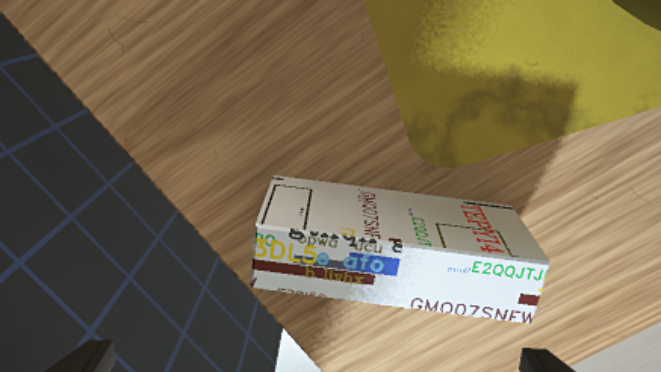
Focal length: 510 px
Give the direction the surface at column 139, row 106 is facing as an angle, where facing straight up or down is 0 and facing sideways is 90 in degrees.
0

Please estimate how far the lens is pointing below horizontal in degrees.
67

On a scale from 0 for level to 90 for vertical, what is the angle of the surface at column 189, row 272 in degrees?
90

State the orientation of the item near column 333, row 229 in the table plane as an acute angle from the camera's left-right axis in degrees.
7

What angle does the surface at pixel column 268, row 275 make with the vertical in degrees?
90

